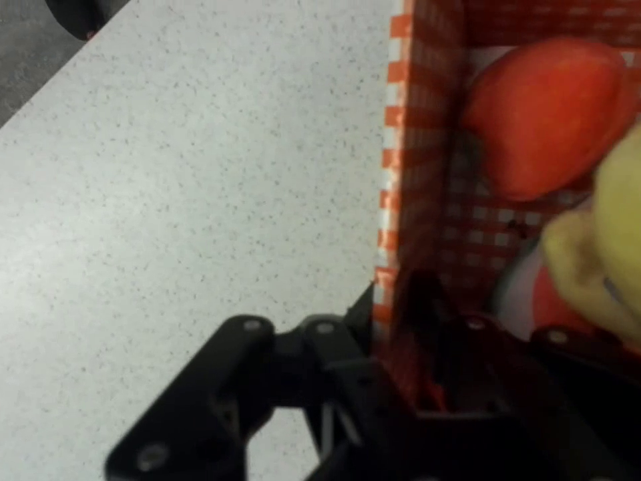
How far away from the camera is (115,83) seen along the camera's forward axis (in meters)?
0.25

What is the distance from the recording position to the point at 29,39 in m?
1.08

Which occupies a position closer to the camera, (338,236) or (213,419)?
(213,419)

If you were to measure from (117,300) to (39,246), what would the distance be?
5.8 centimetres

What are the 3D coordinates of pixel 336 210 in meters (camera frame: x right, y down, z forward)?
(0.008, -0.015, 0.239)

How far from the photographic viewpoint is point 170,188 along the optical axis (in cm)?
25.9

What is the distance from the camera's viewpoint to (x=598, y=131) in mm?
173

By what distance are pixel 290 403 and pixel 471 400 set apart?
0.04m

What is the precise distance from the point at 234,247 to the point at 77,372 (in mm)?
145

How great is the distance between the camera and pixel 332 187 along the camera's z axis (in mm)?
237

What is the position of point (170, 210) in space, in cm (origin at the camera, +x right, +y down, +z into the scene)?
(-8.1, -1.6, 26.2)

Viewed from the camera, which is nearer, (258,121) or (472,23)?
(472,23)

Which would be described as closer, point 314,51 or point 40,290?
point 314,51

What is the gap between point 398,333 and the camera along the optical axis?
0.412 ft

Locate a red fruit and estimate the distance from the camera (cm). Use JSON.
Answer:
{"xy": [549, 117], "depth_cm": 17.1}

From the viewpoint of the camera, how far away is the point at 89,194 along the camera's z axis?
272 millimetres

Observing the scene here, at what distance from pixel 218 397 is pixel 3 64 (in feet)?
4.32

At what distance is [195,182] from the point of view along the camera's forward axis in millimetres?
254
